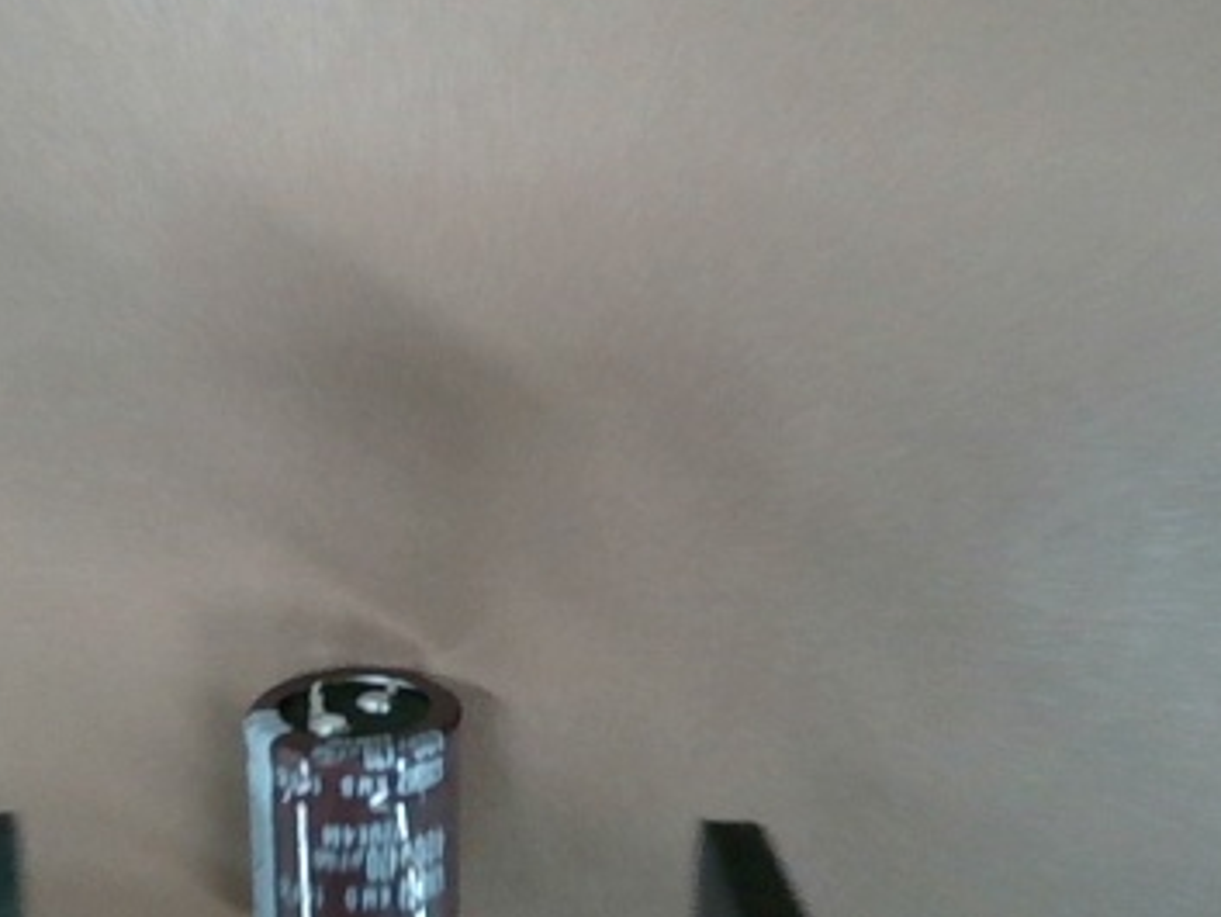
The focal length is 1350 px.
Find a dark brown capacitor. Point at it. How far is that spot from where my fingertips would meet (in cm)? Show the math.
Where the fingertips would meet: pixel (355, 909), depth ≈ 16.4 cm
Dark brown capacitor: pixel (347, 749), depth ≈ 18.2 cm
Ahead = object depth - fingertip depth = 18.2 - 16.4 = 1.8 cm
Right of the fingertips ≈ -0.2 cm
Down from the fingertips ≈ -1.5 cm
Straight-line distance = sqrt(ahead^2 + right^2 + down^2) = sqrt(1.8^2 + (-0.2)^2 + (-1.5)^2) = 2.4 cm
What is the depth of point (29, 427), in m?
0.201
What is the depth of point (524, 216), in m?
0.189
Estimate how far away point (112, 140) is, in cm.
19.1
